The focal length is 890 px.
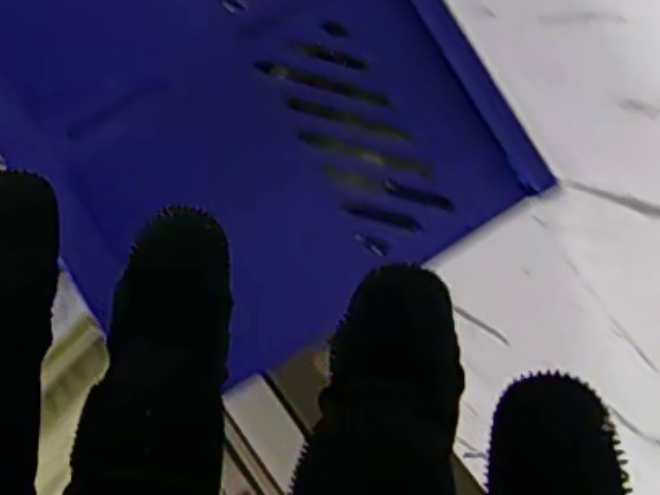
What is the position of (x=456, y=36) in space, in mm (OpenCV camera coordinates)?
(33, -58, 253)

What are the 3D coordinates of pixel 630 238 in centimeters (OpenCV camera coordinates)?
(7.4, -0.3, 25.0)

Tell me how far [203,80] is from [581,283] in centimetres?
12.6

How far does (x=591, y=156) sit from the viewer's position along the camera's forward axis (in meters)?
0.244

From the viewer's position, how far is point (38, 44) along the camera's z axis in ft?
0.721

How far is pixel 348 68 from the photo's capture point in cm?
24.7

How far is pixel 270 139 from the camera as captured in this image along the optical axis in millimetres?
239

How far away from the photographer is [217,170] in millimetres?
233

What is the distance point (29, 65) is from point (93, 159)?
0.030 m

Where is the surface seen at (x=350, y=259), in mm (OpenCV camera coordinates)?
(4, 3, 245)

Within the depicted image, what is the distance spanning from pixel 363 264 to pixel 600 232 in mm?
64

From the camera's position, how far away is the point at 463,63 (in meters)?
0.254

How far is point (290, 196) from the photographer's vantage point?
0.787 ft

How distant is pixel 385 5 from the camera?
0.825ft

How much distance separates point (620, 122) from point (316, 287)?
0.083 meters

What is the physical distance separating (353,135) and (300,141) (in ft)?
0.049

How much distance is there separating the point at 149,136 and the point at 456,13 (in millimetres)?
91

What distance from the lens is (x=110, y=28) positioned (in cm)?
22.6
